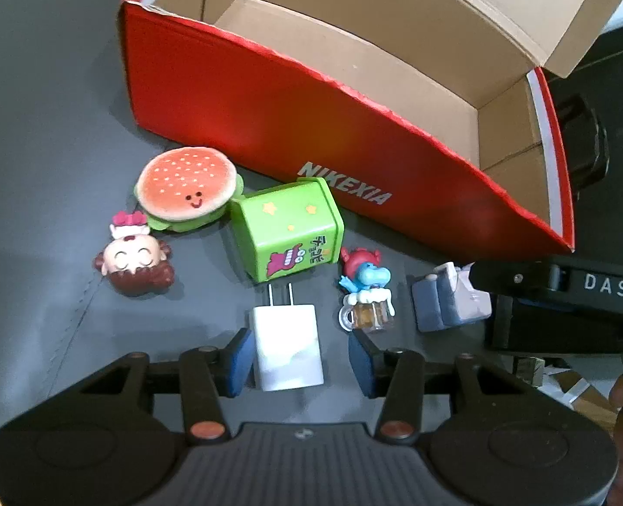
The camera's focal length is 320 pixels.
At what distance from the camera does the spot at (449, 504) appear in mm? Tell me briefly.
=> Approximately 37 millimetres.
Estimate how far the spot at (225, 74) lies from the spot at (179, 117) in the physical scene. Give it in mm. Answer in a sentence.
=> It's about 55 millimetres.
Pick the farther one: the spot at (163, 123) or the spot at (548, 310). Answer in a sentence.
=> My answer is the spot at (548, 310).
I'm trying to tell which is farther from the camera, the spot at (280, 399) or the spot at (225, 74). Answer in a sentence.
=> It's the spot at (280, 399).
